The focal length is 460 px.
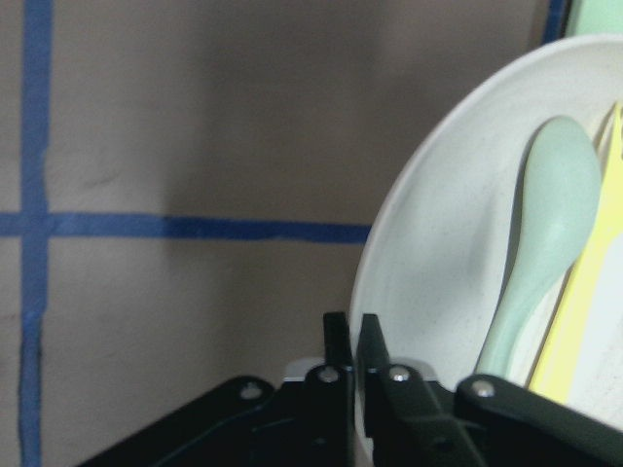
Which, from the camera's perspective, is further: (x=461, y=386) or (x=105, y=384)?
(x=105, y=384)

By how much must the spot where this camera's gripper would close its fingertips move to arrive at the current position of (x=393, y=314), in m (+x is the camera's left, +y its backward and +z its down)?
(-0.016, -0.011, -0.008)

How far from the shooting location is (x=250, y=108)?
0.183m

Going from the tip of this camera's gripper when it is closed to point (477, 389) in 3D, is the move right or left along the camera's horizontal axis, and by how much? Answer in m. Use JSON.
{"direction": "right", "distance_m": 0.025}

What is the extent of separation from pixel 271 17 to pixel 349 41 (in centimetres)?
3.3

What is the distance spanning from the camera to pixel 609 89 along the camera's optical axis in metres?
0.176

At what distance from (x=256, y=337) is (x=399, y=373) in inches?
4.13

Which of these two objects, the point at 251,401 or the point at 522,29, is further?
the point at 522,29

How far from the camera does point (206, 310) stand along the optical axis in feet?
0.650

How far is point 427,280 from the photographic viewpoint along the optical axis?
17.6 cm

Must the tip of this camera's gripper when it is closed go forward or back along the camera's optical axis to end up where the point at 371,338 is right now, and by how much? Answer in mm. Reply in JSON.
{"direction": "back", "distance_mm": 22}

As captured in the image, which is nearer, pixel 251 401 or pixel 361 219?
pixel 251 401

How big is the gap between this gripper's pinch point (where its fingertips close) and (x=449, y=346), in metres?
0.052

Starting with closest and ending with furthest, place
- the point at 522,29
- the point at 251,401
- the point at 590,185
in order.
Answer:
1. the point at 251,401
2. the point at 590,185
3. the point at 522,29

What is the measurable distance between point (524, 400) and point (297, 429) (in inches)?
2.05

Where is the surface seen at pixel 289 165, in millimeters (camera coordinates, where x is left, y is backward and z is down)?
(13, -192, -28)

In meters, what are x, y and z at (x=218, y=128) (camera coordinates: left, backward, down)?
(0.040, -0.182, -0.041)

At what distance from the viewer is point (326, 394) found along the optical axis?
0.344 ft

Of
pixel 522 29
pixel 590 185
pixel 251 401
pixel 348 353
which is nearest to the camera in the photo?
pixel 251 401

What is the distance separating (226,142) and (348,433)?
12.8 centimetres

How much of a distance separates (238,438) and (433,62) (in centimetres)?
16.2

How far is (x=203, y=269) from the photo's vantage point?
19.4 cm

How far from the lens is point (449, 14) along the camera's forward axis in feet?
0.619

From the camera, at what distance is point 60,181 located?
17.4 centimetres

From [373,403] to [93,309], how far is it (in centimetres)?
12.7

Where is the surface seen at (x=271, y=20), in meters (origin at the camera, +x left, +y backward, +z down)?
(0.019, -0.176, -0.082)

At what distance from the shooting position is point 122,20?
0.166 meters
